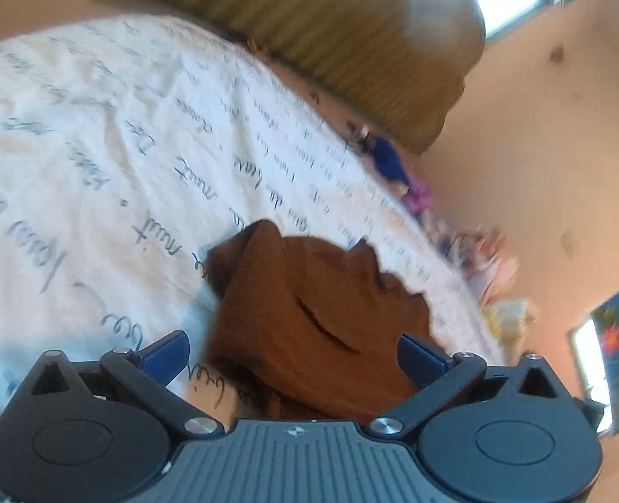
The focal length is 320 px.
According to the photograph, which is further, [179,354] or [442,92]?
[442,92]

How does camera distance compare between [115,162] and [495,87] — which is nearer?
[115,162]

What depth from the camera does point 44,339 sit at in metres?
0.103

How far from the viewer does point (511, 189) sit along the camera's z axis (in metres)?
1.852

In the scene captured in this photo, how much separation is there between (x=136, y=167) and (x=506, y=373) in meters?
0.236

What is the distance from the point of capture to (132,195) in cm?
18.1

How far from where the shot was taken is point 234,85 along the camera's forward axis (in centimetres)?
35.1

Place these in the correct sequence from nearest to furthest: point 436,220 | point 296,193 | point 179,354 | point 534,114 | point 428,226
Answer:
point 179,354
point 296,193
point 428,226
point 436,220
point 534,114

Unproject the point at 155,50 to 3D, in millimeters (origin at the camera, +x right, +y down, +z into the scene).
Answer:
(-182, -246, 292)

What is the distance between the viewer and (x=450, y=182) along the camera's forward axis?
6.834 feet

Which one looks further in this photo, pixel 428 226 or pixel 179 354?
pixel 428 226

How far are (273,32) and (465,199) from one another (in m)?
1.773

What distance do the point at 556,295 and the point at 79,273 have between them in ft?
8.060

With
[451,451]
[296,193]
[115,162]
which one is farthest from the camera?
[296,193]

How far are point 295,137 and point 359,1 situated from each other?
2.320 ft

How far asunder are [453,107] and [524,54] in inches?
27.18

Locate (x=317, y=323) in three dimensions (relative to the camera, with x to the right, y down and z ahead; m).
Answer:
(0.007, 0.063, 0.274)

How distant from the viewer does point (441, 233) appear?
1.303m

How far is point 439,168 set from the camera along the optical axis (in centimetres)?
212.6

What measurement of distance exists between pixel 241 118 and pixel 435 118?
70.09 inches

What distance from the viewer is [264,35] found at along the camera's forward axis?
73.7 centimetres

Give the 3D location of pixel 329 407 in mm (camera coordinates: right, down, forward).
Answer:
(16, 117, 216)

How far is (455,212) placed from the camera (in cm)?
206.0
